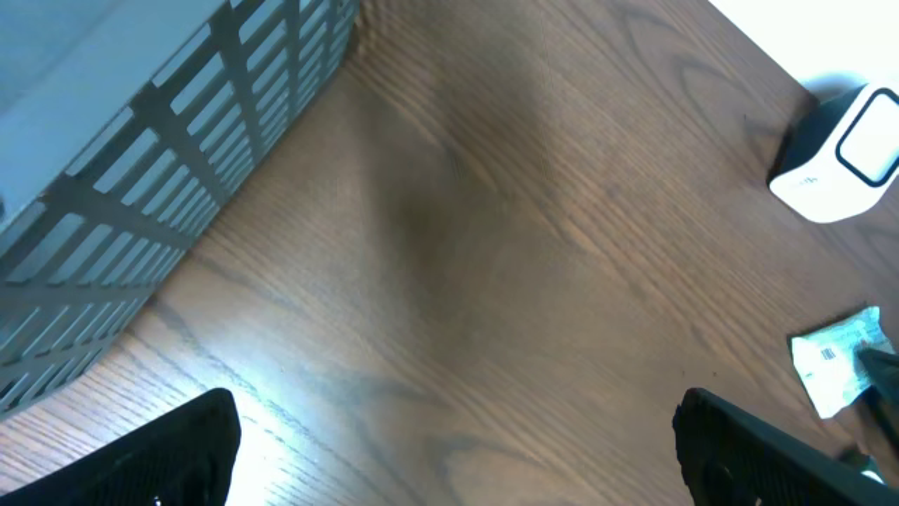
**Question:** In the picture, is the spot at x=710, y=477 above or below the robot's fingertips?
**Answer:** Below

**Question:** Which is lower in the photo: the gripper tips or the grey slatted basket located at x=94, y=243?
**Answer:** The gripper tips

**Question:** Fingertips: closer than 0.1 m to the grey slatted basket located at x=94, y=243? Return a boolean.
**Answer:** False

